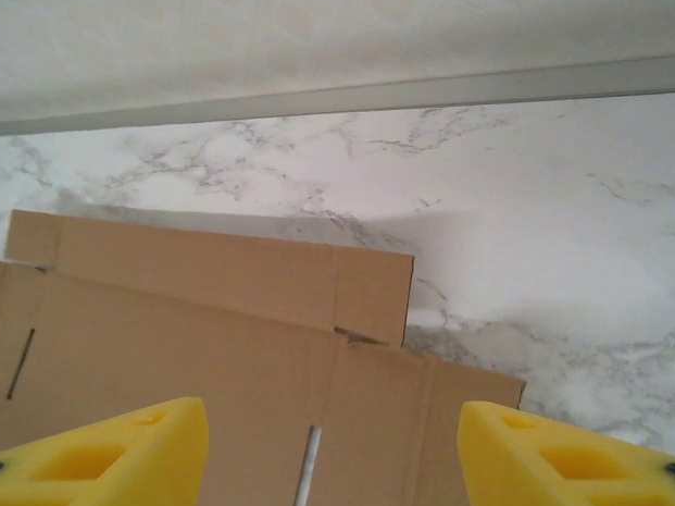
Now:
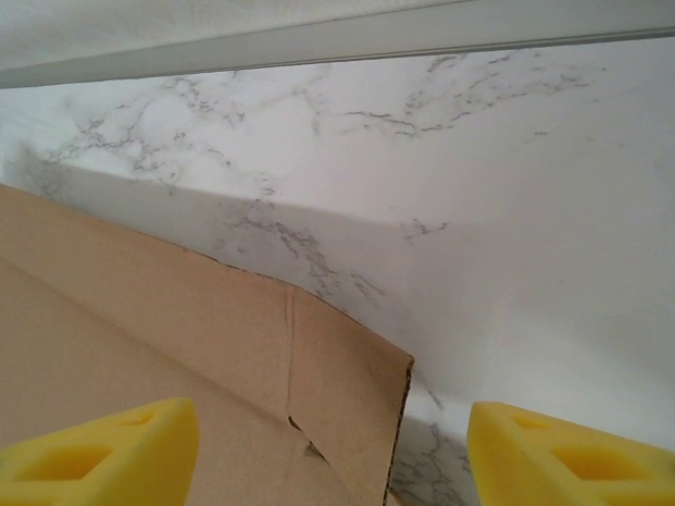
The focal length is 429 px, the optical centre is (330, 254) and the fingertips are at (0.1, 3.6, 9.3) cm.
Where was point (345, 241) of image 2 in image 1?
[376, 216]
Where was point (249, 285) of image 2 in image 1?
[302, 250]
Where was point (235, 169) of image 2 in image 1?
[290, 179]
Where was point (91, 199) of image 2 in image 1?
[159, 209]
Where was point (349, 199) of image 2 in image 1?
[377, 192]
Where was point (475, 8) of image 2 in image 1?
[444, 83]
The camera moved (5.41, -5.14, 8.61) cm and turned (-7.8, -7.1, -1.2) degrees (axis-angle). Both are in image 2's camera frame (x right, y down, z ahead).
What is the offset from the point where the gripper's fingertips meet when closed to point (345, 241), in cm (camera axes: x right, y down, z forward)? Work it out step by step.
Same point in image 1: (376, 216)
Lens distortion: small
Without the rotation = (376, 216) rotated by (7.8, 7.1, 1.2) degrees = (434, 156)
Shift in x = 434 − 345 = 89 px
Pixels from centre = 434 − 330 = 104 px
Depth = (focal length × move right − pixels from centre × move ahead) ÷ shift = (429 × 5.41 − 104 × 8.61) ÷ 89 = (2320.89 − 895.44) ÷ 89 = 1425.45 ÷ 89 = 16.0 cm
Right of the camera = (x − centre x) × depth ÷ focal length = (345 − 330) × 16.0 ÷ 429 = 0.6 cm
Down from the camera = (y − centre y) × depth ÷ focal length = (241 − 254) × 16.0 ÷ 429 = -0.5 cm
From the fingertips = (right, down, depth) − fingertips = (0.6, -0.5, 16.0) − (0.1, 3.6, 9.3) = (0.5, -4.1, 6.7) cm
Would closing now pinch that exact spot? no
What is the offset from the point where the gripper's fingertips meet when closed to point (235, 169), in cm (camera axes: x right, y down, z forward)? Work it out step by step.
Same point in image 1: (290, 179)
Lens distortion: small
Without the rotation = (290, 179) rotated by (7.8, 7.1, 1.2) degrees = (345, 117)
Shift in x = 345 − 235 = 110 px
Pixels from centre = 345 − 330 = 15 px
Depth = (focal length × move right − pixels from centre × move ahead) ÷ shift = (429 × 5.41 − 15 × 8.61) ÷ 110 = (2320.89 − 129.15) ÷ 110 = 2191.74 ÷ 110 = 19.9 cm
Right of the camera = (x − centre x) × depth ÷ focal length = (235 − 330) × 19.9 ÷ 429 = -4.4 cm
Down from the camera = (y − centre y) × depth ÷ focal length = (169 − 254) × 19.9 ÷ 429 = -3.9 cm
From the fingertips = (right, down, depth) − fingertips = (-4.4, -3.9, 19.9) − (0.1, 3.6, 9.3) = (-4.5, -7.5, 10.6) cm
Would closing now pinch that exact spot? no
